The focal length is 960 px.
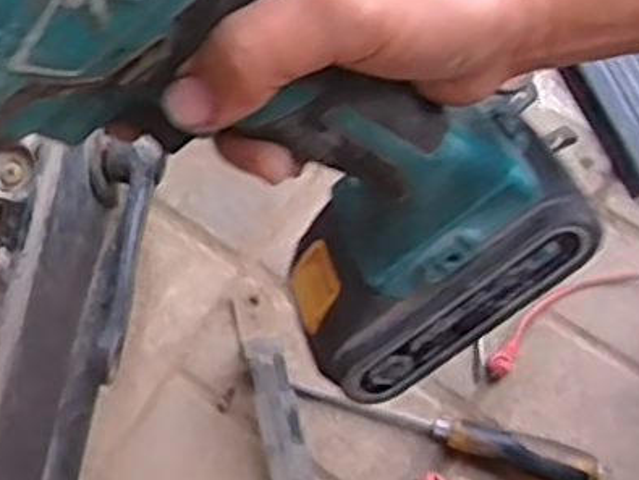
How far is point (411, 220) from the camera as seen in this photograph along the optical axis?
313 mm

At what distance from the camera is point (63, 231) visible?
0.422 metres

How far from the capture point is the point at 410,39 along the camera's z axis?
0.252 meters

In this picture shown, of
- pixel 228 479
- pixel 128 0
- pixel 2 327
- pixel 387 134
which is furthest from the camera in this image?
pixel 228 479

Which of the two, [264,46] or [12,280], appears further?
[12,280]

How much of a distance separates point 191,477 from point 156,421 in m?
0.048

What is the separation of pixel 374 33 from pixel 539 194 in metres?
0.095

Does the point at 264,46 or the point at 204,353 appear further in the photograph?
the point at 204,353

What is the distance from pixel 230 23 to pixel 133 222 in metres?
0.211

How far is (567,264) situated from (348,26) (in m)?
0.124

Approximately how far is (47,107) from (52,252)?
0.556 feet

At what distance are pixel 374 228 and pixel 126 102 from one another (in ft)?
0.331

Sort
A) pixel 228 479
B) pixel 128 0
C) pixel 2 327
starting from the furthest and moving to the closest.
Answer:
pixel 228 479 → pixel 2 327 → pixel 128 0

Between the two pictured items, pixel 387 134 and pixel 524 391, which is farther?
pixel 524 391

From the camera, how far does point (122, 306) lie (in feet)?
1.413

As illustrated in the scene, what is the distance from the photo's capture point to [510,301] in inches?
12.83

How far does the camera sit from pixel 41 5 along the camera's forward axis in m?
0.231

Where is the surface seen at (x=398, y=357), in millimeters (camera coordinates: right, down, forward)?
(27, 40, 335)

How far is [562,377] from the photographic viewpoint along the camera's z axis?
741 mm

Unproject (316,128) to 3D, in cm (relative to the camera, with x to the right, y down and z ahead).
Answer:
(-0.1, -3.4, 28.8)

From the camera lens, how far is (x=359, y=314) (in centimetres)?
32.9

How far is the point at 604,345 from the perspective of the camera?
75.1 centimetres

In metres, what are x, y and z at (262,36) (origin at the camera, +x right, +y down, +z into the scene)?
(-0.015, -0.052, 0.244)
